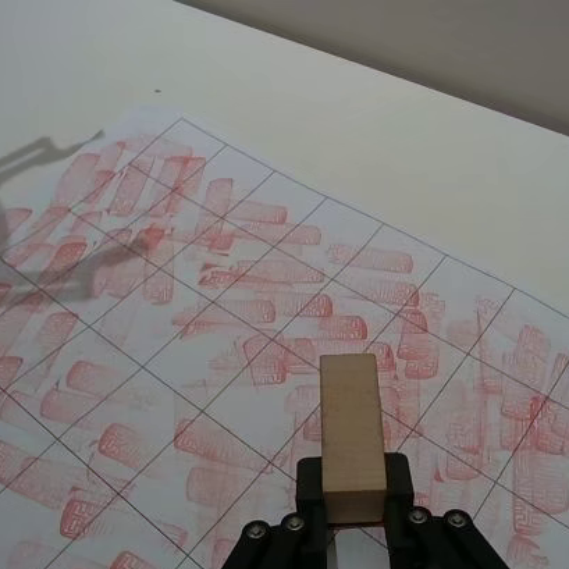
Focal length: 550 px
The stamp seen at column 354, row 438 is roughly 19 mm across.
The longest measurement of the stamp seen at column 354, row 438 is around 54 mm.
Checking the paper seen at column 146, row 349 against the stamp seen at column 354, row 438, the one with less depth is the stamp.
